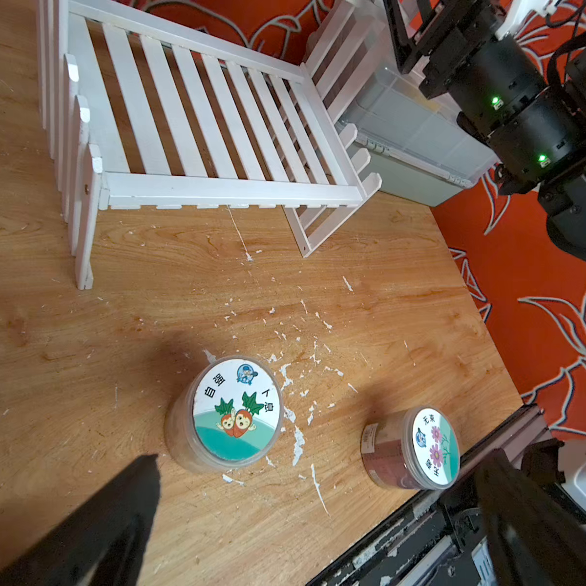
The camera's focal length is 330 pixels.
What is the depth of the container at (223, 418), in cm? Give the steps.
Real span ≈ 8.1 cm
Opposite edges: (189, 385), (265, 455)
Span in pixels = √((265 − 189)² + (455 − 385)²) = 103 px
Distance = focal length × real span ÷ span in pixels = 330 × 8.1 ÷ 103 = 26.0 cm
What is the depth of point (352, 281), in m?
0.545
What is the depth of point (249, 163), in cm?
32.8
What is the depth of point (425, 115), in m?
0.544
